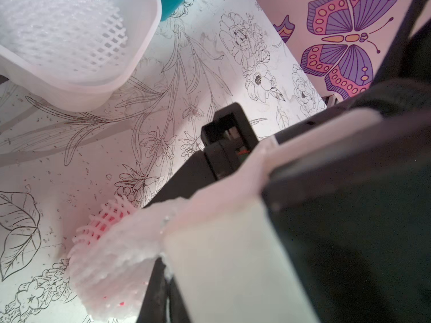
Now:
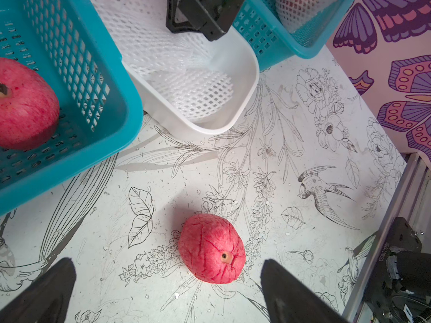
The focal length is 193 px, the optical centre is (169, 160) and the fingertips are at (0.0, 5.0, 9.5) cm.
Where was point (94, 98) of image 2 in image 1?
out of view
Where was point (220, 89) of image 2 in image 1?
[103, 25]
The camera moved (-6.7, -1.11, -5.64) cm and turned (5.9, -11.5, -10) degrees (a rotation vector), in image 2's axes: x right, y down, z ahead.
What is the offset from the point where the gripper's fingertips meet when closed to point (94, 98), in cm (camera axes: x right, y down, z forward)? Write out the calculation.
Match in image 1: out of view, so can't triangulate
Depth by eye: about 18.7 cm
Right of the camera: about -7.3 cm
Down from the camera: about -5.7 cm
Offset = (right, down, depth) - fingertips = (-7.3, -5.7, 18.7) - (0.0, 5.0, 9.5) = (-7.3, -10.7, 9.2) cm
If I closed now, would that point be between the fingertips? no
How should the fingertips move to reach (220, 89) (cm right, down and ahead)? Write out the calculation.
Match in image 1: (103, 25)
Lens distortion: small
Without the rotation = (103, 25) rotated by (-5.9, 11.5, 10) degrees = (167, 51)
Disparity in x = 167 - 220 = -53 px
Pixels from centre = 167 - 169 = -2 px
Depth = (focal length * move right - pixels from centre * move ahead) / disparity = (193 * (-6.7) - (-2) * (-5.64)) / (-53) = (-1293.1 - 11.28) / (-53) = -1304.38 / (-53) = 24.6 cm
Right of the camera: about 6.5 cm
Down from the camera: about -8.5 cm
Offset = (right, down, depth) - fingertips = (6.5, -8.5, 24.6) - (0.0, 5.0, 9.5) = (6.5, -13.5, 15.1) cm
If I closed now, would that point be between the fingertips? no
